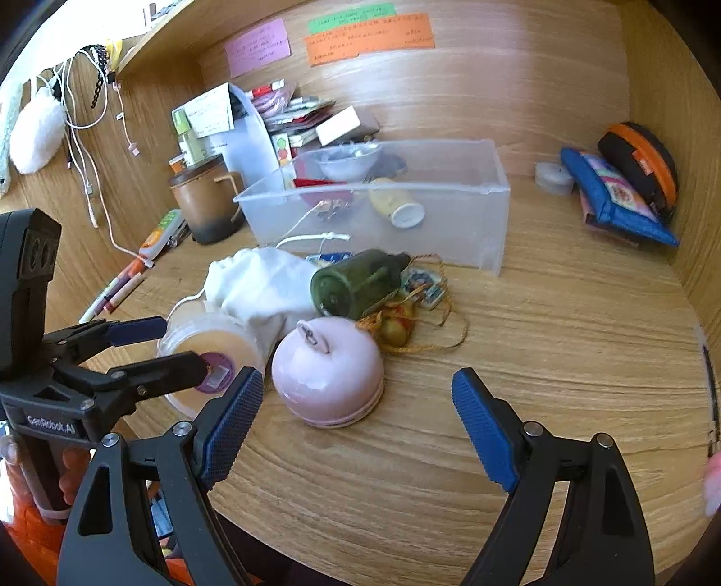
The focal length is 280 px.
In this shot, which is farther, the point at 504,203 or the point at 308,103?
the point at 308,103

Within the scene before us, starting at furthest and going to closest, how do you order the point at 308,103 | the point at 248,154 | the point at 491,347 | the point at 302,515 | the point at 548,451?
the point at 248,154, the point at 308,103, the point at 491,347, the point at 302,515, the point at 548,451

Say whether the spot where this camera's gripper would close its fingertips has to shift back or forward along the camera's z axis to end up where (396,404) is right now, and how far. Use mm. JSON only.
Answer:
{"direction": "forward", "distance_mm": 22}

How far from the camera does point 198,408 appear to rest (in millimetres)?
142

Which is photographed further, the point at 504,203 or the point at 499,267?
the point at 499,267

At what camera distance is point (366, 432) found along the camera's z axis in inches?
5.57

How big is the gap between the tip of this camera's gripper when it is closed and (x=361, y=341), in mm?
20

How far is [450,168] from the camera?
30.3 centimetres

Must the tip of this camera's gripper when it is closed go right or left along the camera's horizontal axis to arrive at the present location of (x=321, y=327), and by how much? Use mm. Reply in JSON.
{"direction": "left", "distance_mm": 20}

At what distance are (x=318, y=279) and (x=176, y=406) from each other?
0.123 meters

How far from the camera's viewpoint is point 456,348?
17.0cm

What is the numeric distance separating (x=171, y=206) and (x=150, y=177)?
2.97 inches

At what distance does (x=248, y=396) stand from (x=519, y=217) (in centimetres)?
31.9

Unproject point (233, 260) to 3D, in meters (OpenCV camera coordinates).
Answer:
(-0.099, -0.032, 0.209)

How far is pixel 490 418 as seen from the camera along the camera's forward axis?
0.244 feet

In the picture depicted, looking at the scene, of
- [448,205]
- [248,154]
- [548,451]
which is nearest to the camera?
[548,451]

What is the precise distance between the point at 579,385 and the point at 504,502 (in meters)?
0.087

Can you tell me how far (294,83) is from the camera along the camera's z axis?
1.230 ft

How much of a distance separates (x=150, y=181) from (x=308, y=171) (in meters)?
0.308

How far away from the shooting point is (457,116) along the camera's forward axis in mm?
336

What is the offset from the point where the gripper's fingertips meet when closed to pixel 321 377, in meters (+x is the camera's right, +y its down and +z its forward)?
(-0.018, 0.000, 0.001)

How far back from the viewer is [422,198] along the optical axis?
19.1cm

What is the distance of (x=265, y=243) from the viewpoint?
0.297m

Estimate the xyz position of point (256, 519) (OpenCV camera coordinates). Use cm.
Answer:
(-5.4, 11.8, 10.9)

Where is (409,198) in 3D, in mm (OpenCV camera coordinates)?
(40, -76, 196)

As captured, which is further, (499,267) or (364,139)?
(364,139)

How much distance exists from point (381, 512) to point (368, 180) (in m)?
0.371
